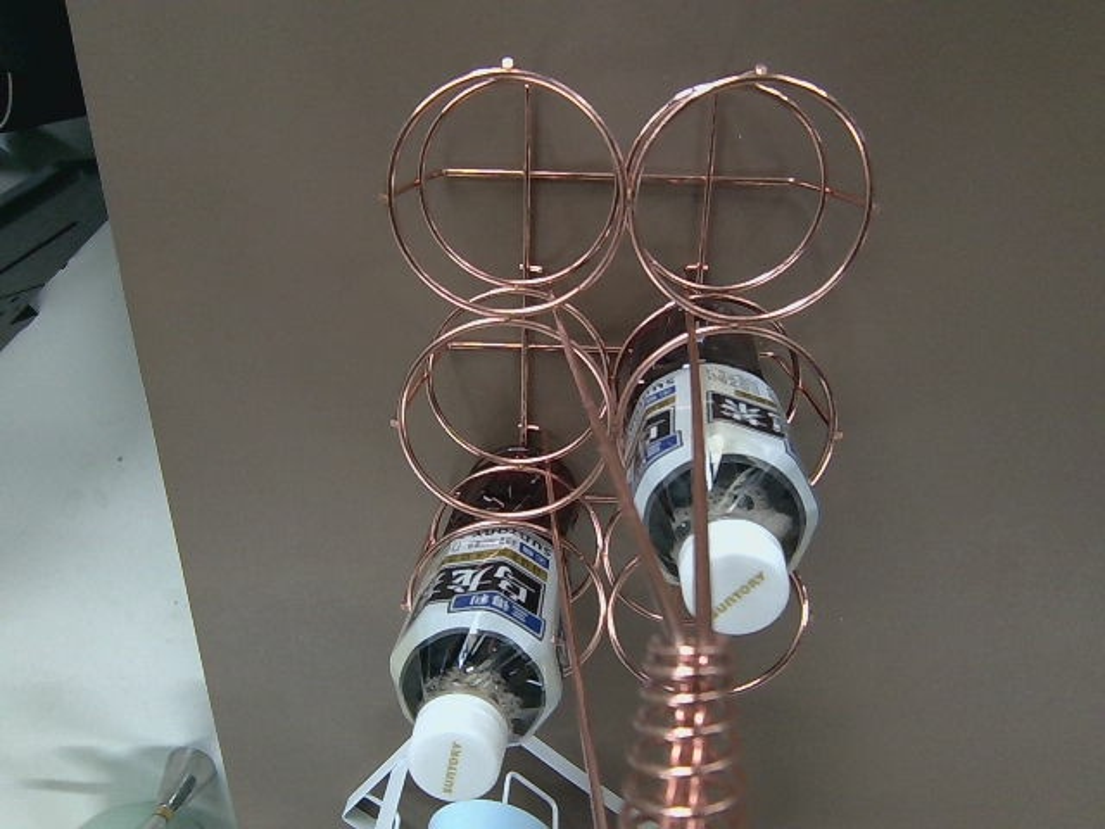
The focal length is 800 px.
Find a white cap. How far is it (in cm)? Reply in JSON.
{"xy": [458, 741], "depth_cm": 26.9}
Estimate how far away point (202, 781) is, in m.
0.691
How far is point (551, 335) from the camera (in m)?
0.418
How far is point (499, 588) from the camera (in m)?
0.319
